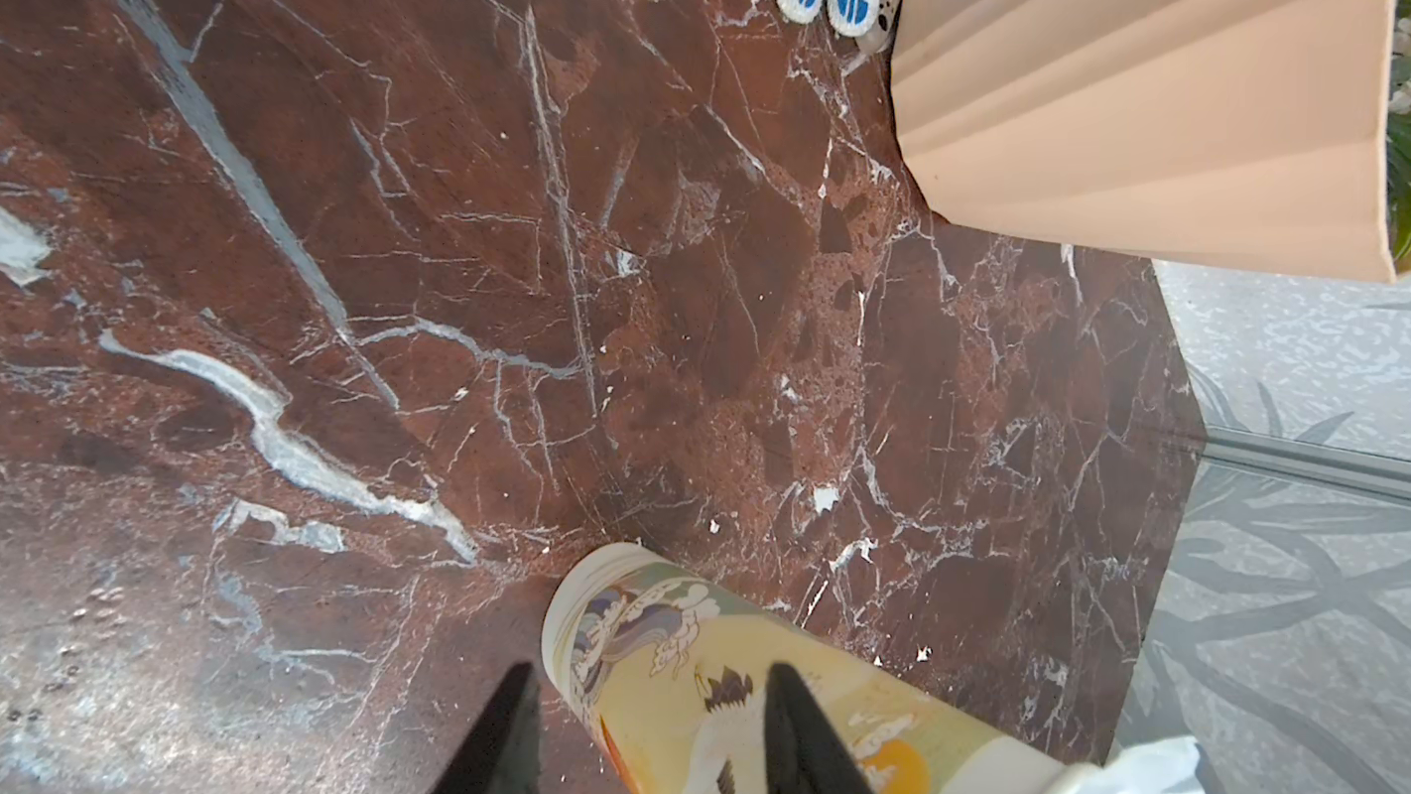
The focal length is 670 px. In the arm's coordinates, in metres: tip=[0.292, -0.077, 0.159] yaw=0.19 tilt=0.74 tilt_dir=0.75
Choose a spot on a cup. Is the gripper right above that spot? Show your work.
Cup: pixel (661, 717)
Spot straight below the gripper: (362, 451)
Offset right in the image ≈ 0.059 m
Offset up in the image ≈ -0.066 m
Image right, in the arm's axes = (cos(yaw), sin(yaw)) = (cos(0.19), sin(0.19)) = (0.982, 0.189)
Image up, in the arm's axes = (-sin(yaw), cos(yaw)) = (-0.189, 0.982)
Move = offset right × image right + offset up × image up = 0.059 × (0.982, 0.189) + (-0.066) × (-0.189, 0.982) = (0.070, -0.054) m
New position = tip + move = (0.292, -0.077) + (0.070, -0.054) = (0.362, -0.131) m
Length of the move = √(0.070² + (-0.054)²) = 0.088 m
Lined up (within 0.02 m)? 0.088 ≥ 0.02, so no
